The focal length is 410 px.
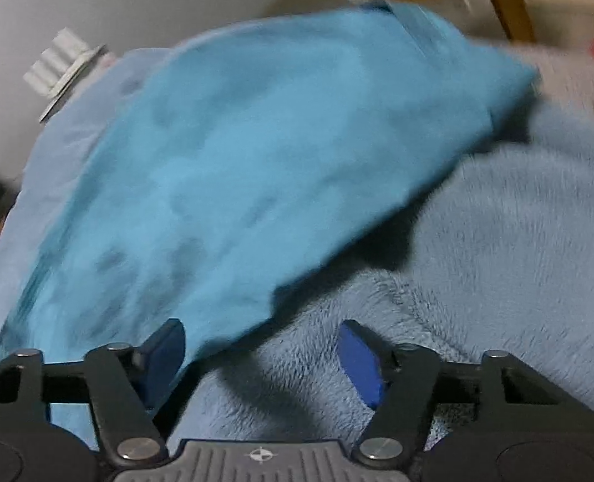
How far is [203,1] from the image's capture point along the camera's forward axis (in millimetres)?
1933

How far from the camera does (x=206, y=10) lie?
6.430 feet

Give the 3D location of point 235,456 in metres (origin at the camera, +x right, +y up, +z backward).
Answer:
(-0.009, -0.034, -0.059)

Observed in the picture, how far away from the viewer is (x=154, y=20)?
1.827 metres

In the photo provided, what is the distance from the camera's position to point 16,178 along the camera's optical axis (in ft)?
5.489

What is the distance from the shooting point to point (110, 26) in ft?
5.594

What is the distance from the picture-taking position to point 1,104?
152.6 cm

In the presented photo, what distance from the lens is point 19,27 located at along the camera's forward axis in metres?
1.447

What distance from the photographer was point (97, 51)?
160.8cm

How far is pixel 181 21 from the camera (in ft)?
6.259

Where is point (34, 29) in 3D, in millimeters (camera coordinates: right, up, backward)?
(-1216, 1002, -1494)
